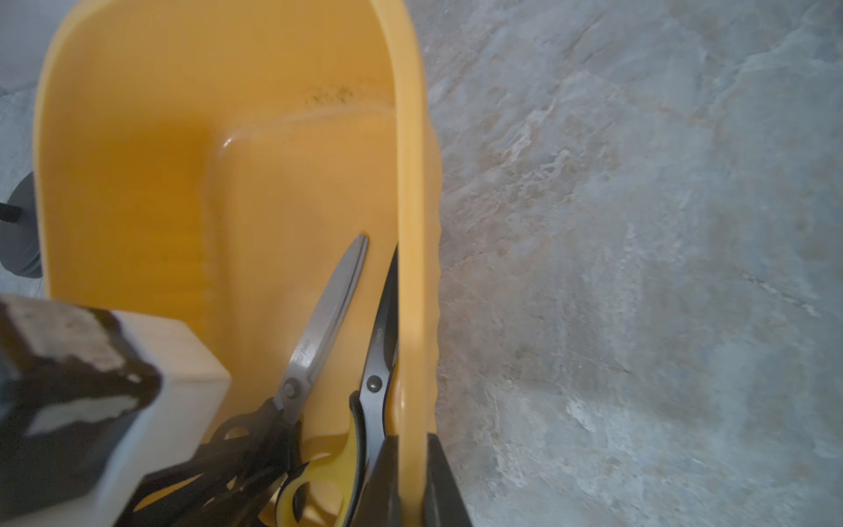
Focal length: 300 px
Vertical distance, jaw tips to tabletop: 6.9 centimeters
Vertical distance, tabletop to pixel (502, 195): 0.0 centimeters
